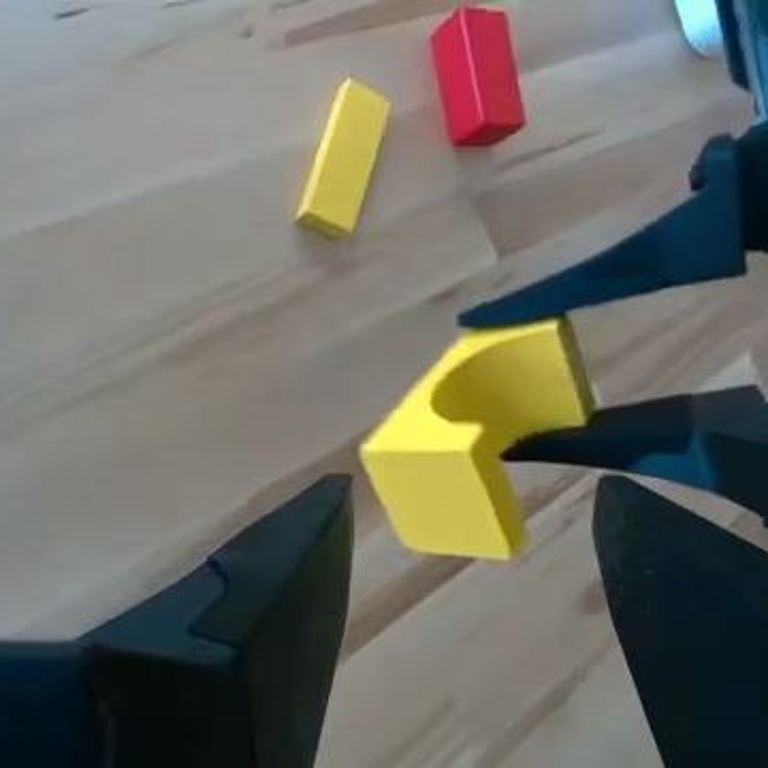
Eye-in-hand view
How far away from the fingertips is the yellow arched block near (x=500, y=393)?
~3.3 inches.
How much up or down, in gripper terms, separates the jaws' aim from the red block near (x=472, y=39)?
Up by 4.1 inches.
Along the approach direction, how far is the red block near (x=472, y=39) past the fingertips?
~11.4 inches.
